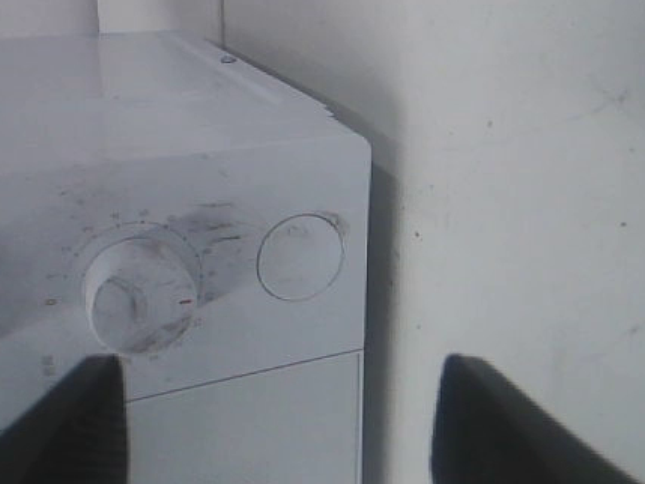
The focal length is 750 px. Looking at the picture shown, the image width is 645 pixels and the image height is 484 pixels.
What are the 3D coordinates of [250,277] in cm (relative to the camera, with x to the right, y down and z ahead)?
(-2.7, 1.3, 28.0)

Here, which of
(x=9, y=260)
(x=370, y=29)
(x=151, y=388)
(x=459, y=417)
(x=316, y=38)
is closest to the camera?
(x=459, y=417)

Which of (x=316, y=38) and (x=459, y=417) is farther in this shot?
(x=316, y=38)

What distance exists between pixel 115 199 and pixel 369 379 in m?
0.16

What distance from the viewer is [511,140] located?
9.23 inches

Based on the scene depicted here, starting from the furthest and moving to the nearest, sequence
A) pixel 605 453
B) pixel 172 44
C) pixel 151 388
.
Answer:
pixel 172 44 → pixel 151 388 → pixel 605 453

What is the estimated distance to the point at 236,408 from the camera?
0.30 meters

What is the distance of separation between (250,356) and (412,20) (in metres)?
0.14

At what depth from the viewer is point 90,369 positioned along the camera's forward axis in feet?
0.36

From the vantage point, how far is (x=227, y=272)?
0.28m

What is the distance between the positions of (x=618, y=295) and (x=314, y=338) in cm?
13.1

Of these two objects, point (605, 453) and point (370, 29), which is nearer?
point (605, 453)

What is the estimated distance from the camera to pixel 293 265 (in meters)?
0.29

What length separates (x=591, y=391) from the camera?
219mm

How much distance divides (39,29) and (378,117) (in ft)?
2.66

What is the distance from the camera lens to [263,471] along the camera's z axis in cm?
31.9

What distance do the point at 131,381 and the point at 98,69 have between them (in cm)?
18.4

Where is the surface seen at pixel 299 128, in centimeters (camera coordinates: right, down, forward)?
(-0.9, -4.3, 28.4)

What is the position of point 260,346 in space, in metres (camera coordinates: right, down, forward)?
(-0.024, 0.041, 0.294)

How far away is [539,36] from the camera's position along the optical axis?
216 mm

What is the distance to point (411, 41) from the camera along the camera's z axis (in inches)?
11.02

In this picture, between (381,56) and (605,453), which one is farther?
(381,56)

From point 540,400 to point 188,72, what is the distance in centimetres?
23.6
